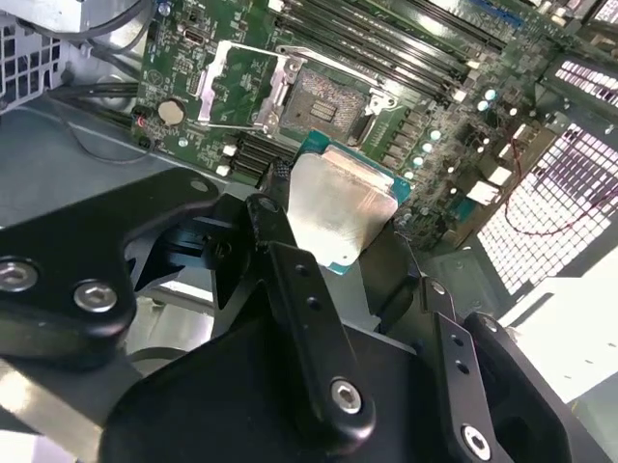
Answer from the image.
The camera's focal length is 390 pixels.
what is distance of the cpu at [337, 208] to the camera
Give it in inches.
Roughly 5.7 inches.

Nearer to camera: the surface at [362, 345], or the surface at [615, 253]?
That's the surface at [362, 345].

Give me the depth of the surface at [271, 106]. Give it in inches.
Maybe 11.9 inches.

